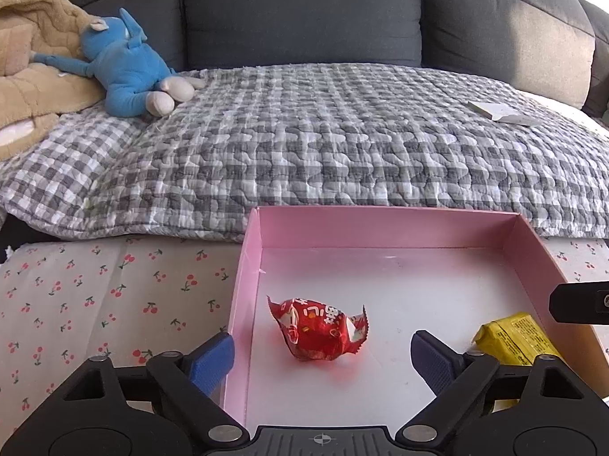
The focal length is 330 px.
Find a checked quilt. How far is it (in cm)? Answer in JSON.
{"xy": [323, 150], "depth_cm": 32.1}
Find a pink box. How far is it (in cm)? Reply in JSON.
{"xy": [541, 256], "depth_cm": 24.7}
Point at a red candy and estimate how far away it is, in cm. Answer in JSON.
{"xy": [318, 327], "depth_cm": 20.2}
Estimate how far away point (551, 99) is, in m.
0.685
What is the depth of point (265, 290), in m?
0.259
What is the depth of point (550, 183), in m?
0.317
